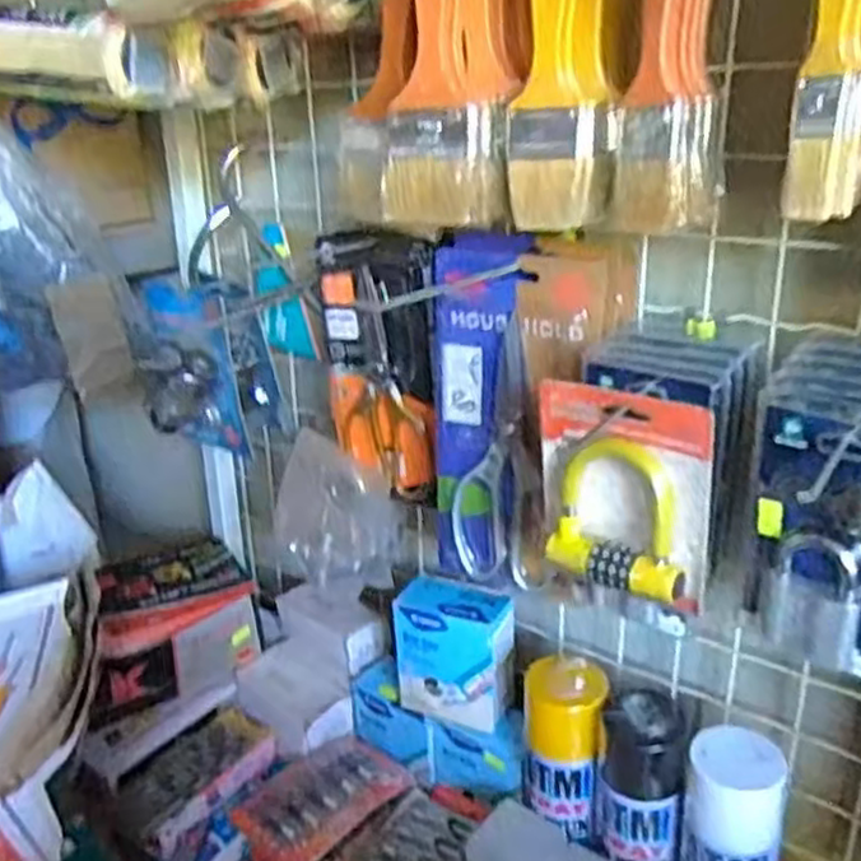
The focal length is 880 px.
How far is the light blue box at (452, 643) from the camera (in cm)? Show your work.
Edge pixels: (452, 580), (453, 725)
Physical size ≈ 12.8 cm
Size in the image = √((453 - 452)² + (725 - 580)²) = 145 px
Distance = focal length · physical size / size in the image = 880 · 12.8 / 145 = 77.7 cm
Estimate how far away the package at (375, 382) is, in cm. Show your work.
Edge pixels: (392, 230), (395, 495)
Physical size ≈ 22.0 cm
Size in the image = √((395 - 392)² + (495 - 230)²) = 265 px
Distance = focal length · physical size / size in the image = 880 · 22.0 / 265 = 73.1 cm
